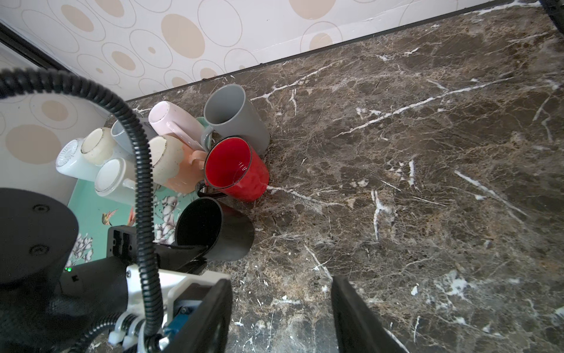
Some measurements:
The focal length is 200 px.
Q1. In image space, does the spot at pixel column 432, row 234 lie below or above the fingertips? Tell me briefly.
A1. In the camera image, the spot at pixel column 432, row 234 is above the fingertips.

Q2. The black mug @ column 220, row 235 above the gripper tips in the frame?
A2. Yes.

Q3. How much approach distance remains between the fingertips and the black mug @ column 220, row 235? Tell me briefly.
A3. Roughly 14.4 cm.

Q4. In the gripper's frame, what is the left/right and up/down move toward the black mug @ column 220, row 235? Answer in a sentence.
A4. Move the gripper 8.1 cm left and 10.3 cm down.

